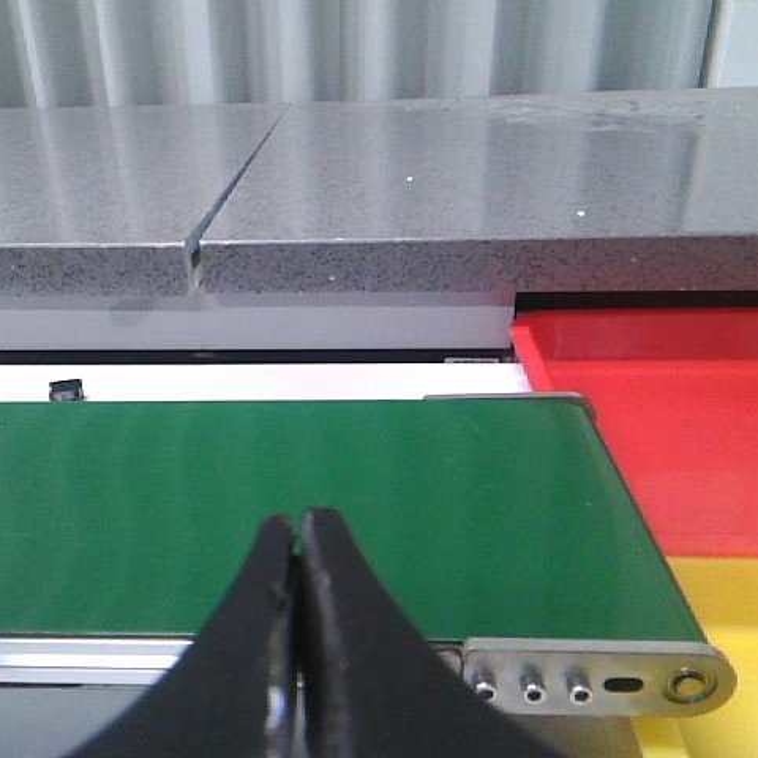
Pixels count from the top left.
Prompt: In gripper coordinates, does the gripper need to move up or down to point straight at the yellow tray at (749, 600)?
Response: down

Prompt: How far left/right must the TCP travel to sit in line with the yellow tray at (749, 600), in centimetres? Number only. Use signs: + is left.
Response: -18.3

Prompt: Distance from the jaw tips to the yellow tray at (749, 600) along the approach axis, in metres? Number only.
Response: 0.173

